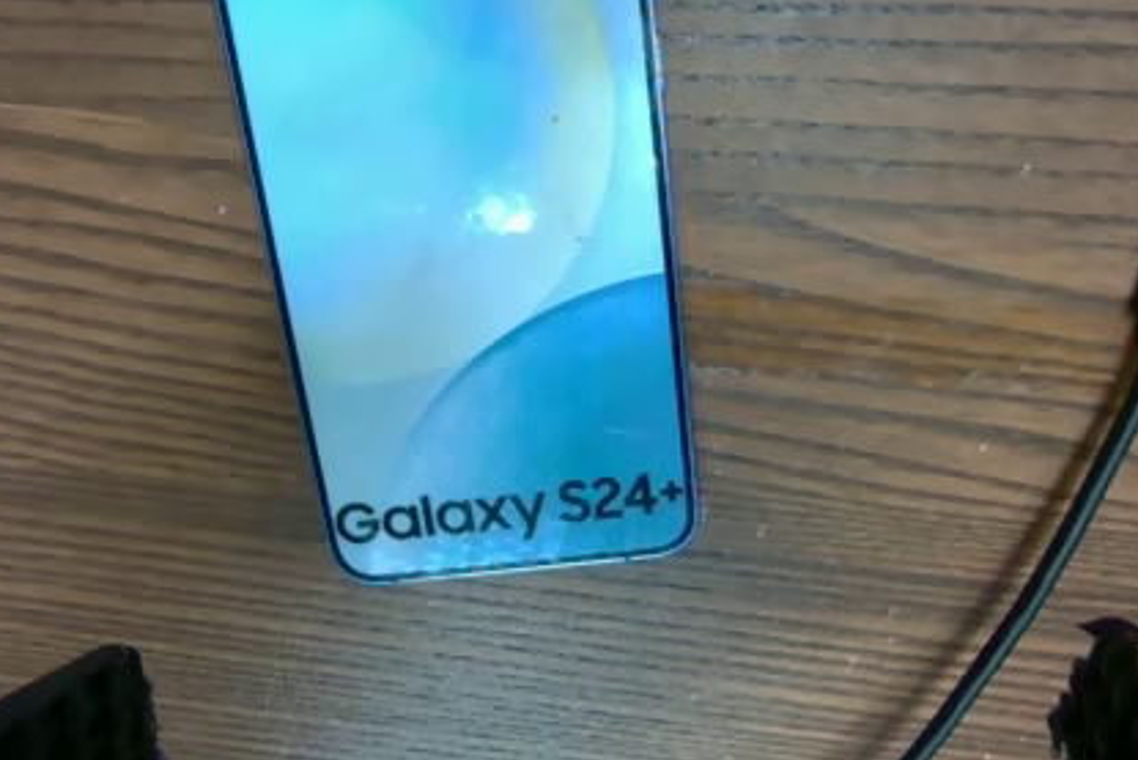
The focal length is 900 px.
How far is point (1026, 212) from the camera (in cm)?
17.0
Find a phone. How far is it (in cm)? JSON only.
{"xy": [437, 6], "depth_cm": 15.3}
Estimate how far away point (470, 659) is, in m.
0.197
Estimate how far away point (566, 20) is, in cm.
15.3
